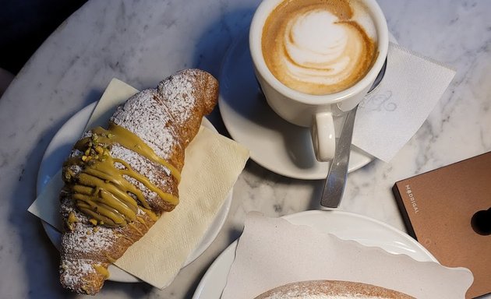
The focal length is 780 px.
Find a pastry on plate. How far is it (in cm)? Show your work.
Position in the image: (128, 175)
Endpoints: (61, 283), (194, 69)
Span in the image = √((194 − 61)² + (283 − 69)²) = 252 px
True span ≈ 19.3 cm
Depth = focal length × true span / span in the image = 780 × 19.3 / 252 = 59.7 cm
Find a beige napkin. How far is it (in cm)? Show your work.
Position in the image: (192, 205)
Endpoints: (58, 229), (247, 151)
Span in the image = √((247 − 58)² + (229 − 151)²) = 204 px
True span ≈ 16.2 cm
Depth = focal length × true span / span in the image = 780 × 16.2 / 204 = 61.9 cm
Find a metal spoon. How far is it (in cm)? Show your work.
Position in the image: (344, 156)
Endpoints: (325, 205), (386, 58)
Span in the image = √((386 − 325)² + (205 − 58)²) = 159 px
True span ≈ 12.8 cm
Depth = focal length × true span / span in the image = 780 × 12.8 / 159 = 62.8 cm
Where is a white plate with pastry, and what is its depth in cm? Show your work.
Position in the image: (63, 153)
Endpoints: (47, 146), (206, 247)
Span in the image = √((206 − 47)² + (247 − 146)²) = 188 px
True span ≈ 15.5 cm
Depth = focal length × true span / span in the image = 780 × 15.5 / 188 = 64.3 cm
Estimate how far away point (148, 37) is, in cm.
70.5
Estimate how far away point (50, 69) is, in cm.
69.6
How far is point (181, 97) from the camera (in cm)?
61.5
